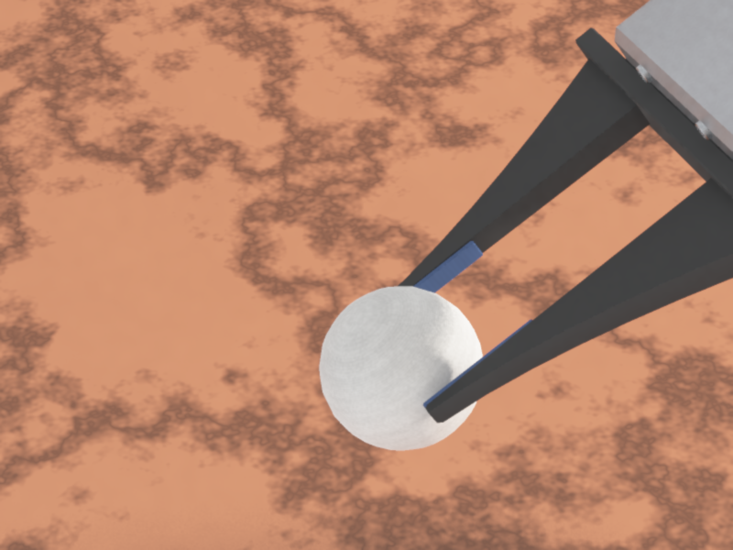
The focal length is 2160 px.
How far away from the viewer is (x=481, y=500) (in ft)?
2.898

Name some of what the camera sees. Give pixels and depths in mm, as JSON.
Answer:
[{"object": "ball", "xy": [396, 366], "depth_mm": 504}]

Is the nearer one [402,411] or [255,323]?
[402,411]

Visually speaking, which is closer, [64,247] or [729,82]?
[729,82]

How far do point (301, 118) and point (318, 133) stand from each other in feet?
0.050

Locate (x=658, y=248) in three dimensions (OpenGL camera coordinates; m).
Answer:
(0.067, 0.006, -0.493)

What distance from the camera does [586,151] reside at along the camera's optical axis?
0.536m

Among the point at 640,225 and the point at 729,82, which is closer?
the point at 729,82

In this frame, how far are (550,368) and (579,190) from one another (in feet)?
0.425

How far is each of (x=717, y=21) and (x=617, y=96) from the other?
3.7 centimetres

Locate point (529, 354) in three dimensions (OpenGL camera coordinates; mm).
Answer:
(37, -18, -497)

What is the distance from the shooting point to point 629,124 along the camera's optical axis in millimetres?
536

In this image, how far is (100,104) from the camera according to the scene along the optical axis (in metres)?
1.103

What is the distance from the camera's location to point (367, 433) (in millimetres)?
514

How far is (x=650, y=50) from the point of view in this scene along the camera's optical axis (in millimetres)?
523

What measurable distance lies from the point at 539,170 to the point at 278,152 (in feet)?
1.761

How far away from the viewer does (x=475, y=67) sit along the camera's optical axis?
112.3 cm

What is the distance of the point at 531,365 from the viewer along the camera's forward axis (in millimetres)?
499
